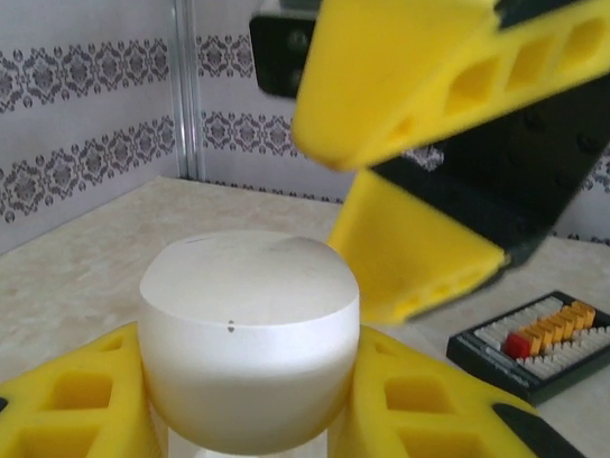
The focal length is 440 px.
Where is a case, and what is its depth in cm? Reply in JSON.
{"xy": [249, 335], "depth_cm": 6.2}
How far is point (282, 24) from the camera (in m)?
0.173
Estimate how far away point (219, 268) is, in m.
0.080
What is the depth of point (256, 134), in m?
0.787
